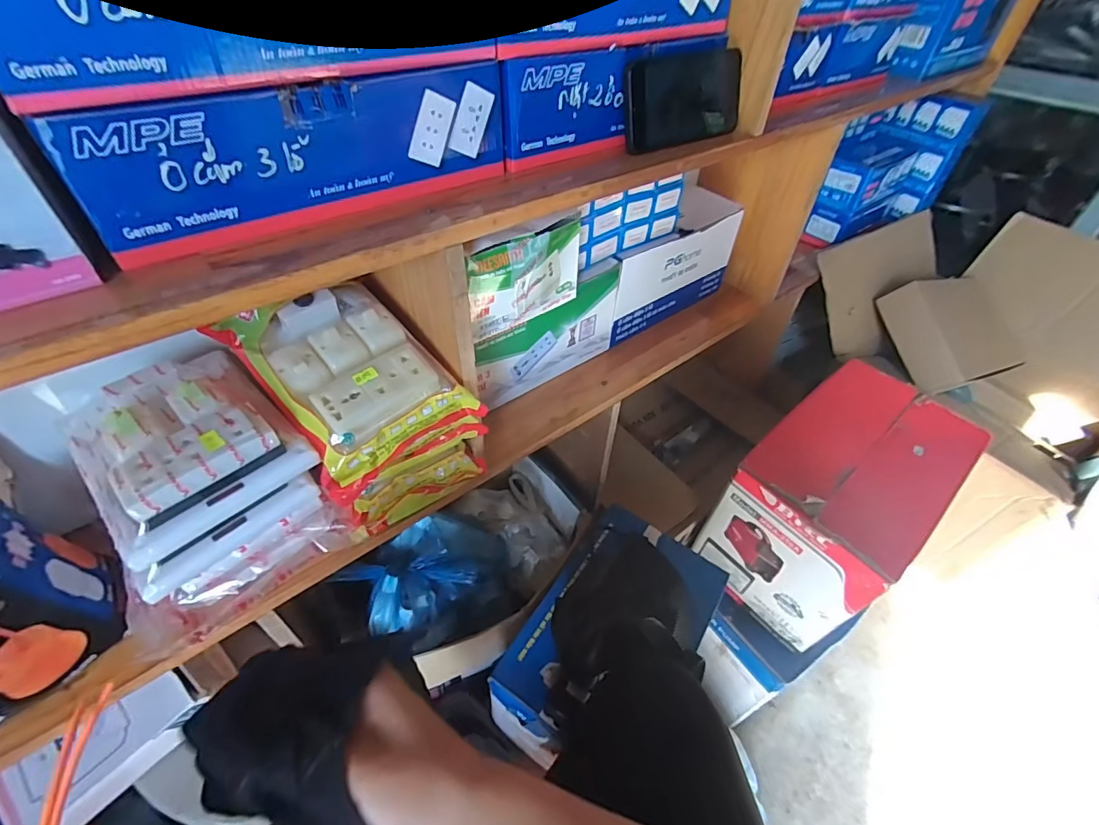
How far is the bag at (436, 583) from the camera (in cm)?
73.9
